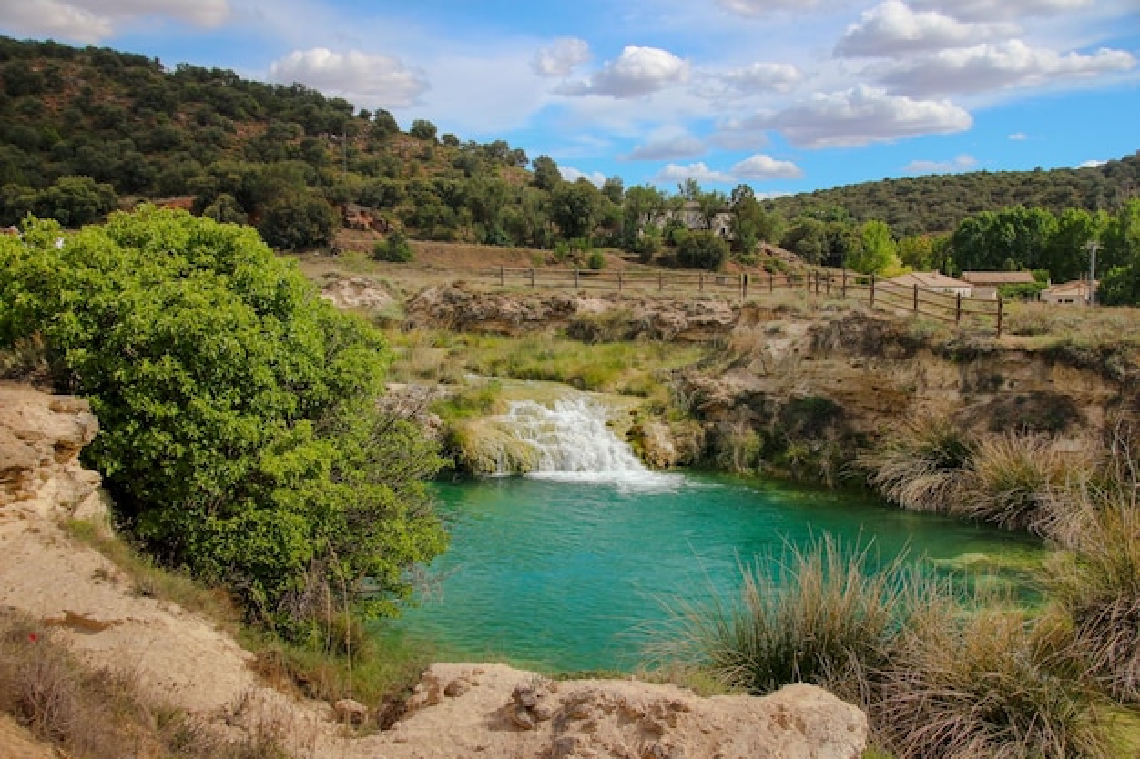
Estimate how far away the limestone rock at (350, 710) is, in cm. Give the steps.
Edges: (334, 712), (368, 712)
True size: about 28.4 cm
Apparent size = 368 - 334 = 34 px
Focal length: about 920 px
Distance from the camera = focal length * true size / apparent size = 920 * 28.4 / 34 = 768.5 cm
